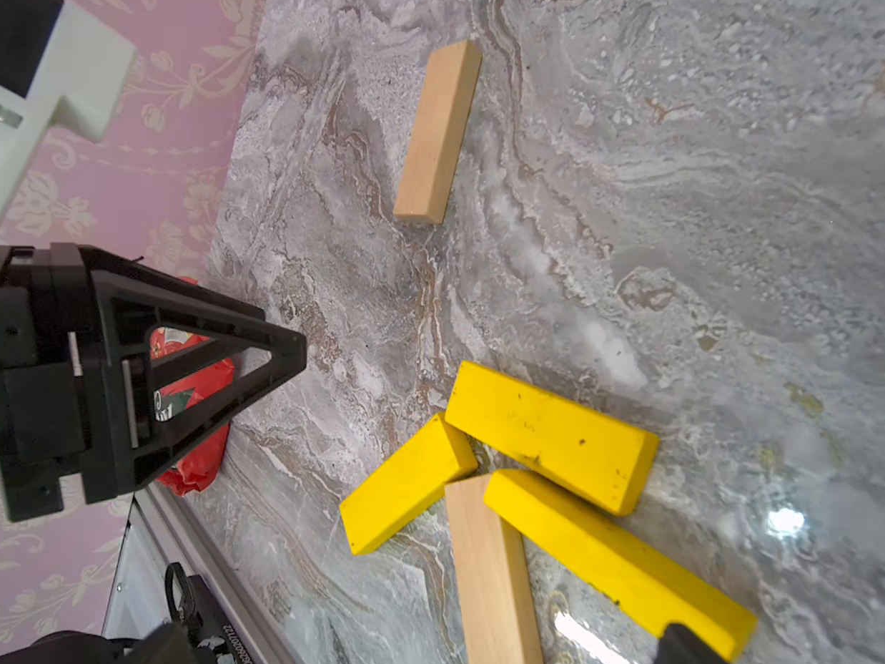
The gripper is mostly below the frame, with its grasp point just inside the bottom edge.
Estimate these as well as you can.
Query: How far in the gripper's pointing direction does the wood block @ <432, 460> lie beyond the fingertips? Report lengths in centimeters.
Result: 13.2
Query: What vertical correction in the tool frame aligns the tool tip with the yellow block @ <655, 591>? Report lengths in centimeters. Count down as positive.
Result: 3.1
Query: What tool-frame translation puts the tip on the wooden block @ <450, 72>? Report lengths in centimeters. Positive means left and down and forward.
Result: [-1.7, -11.0, 24.2]
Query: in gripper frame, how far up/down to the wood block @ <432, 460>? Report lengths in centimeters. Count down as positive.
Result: 5.1
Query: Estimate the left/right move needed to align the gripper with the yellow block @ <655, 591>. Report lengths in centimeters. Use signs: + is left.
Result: -7.2
